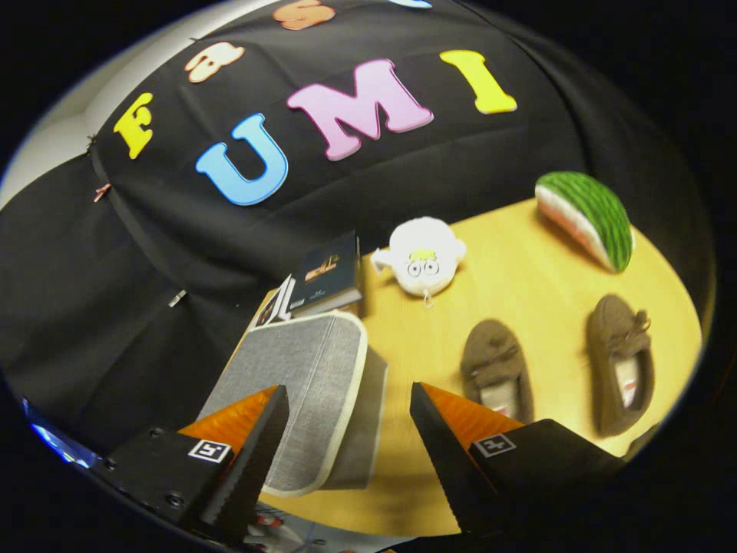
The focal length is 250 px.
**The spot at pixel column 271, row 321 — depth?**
~0.526 m

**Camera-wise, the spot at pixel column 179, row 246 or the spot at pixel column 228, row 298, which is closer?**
the spot at pixel column 179, row 246

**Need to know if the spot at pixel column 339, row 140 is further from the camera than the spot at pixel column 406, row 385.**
yes

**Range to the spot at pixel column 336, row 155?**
~0.680 m

